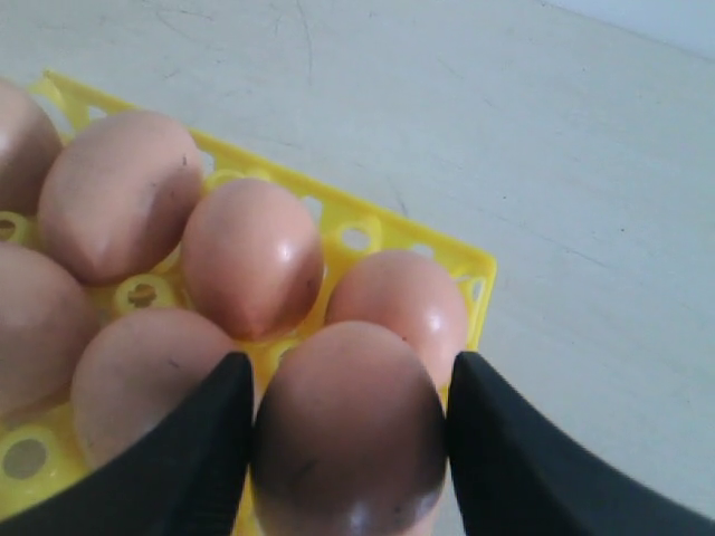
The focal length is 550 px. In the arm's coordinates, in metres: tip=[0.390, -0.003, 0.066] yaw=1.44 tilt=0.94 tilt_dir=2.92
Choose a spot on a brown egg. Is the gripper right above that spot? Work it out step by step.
Brown egg: pixel (350, 437)
Going straight down, the gripper lands at: (353, 390)
Gap right in the picture ≈ -0.002 m
Gap up in the picture ≈ -0.013 m
Picture right, in the arm's axes = (cos(yaw), sin(yaw)) = (cos(1.44), sin(1.44)) = (0.130, 0.991)
Picture up, in the arm's axes = (-sin(yaw), cos(yaw)) = (-0.991, 0.130)
Move = gap right × picture right + gap up × picture up = -0.002 × (0.130, 0.991) + (-0.013) × (-0.991, 0.130) = (0.013, -0.004) m
New position = tip + move = (0.390, -0.003) + (0.013, -0.004) = (0.403, -0.007) m
Length of the move = √(0.013² + (-0.004)²) = 0.014 m
Lined up (within 0.02 m)? 0.014 < 0.02, so yes
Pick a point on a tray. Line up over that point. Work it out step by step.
Tray: pixel (475, 268)
Going straight down, the gripper lands at: (353, 390)
Gap right in the picture ≈ 0.057 m
Gap up in the picture ≈ 0.071 m
Picture right, in the arm's axes = (cos(yaw), sin(yaw)) = (cos(1.44), sin(1.44)) = (0.130, 0.991)
Picture up, in the arm's axes = (-sin(yaw), cos(yaw)) = (-0.991, 0.130)
Move = gap right × picture right + gap up × picture up = 0.057 × (0.130, 0.991) + 0.071 × (-0.991, 0.130) = (-0.063, 0.066) m
New position = tip + move = (0.390, -0.003) + (-0.063, 0.066) = (0.327, 0.063) m
Length of the move = √((-0.063)² + 0.066²) = 0.091 m
Lined up before the move (within 0.02 m)? 0.091 ≥ 0.02, so no
